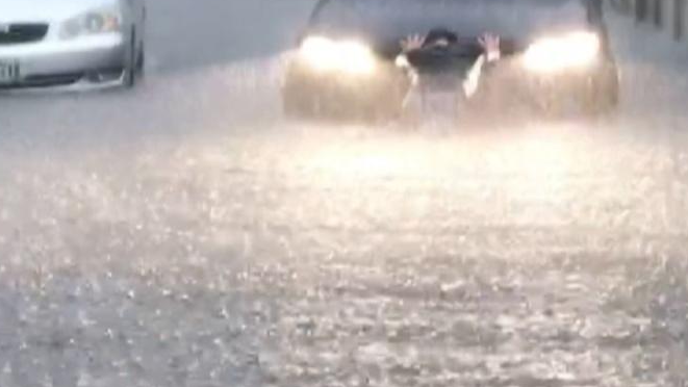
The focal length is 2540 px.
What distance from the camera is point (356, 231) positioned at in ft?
39.7

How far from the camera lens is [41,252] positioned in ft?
37.9

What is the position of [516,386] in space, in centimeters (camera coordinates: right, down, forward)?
(58, 64, 851)

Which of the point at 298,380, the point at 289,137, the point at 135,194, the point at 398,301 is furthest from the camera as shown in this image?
the point at 289,137

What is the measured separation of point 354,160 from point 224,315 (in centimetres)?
499

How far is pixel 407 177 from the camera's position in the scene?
14.1m

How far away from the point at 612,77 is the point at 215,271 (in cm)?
595

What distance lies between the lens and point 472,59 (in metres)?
15.6

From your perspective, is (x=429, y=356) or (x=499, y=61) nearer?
(x=429, y=356)

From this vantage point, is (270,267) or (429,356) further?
(270,267)

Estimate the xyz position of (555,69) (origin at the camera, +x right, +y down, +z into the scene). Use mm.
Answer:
(1313, -773, 15818)

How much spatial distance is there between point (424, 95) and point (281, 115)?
205 centimetres

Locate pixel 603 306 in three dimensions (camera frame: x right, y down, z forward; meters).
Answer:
(1.02, 0.44, 10.02)

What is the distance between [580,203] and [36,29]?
709 cm

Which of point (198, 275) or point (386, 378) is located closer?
point (386, 378)

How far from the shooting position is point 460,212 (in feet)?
41.7

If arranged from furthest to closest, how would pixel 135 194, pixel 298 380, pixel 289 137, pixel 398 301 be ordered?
1. pixel 289 137
2. pixel 135 194
3. pixel 398 301
4. pixel 298 380

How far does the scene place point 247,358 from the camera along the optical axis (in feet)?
29.7

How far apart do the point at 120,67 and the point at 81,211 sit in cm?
680

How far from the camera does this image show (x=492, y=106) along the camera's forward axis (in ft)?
51.9

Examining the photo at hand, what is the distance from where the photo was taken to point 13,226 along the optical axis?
40.6ft

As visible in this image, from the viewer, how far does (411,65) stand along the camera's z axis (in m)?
15.7

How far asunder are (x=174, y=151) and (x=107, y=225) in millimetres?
3321
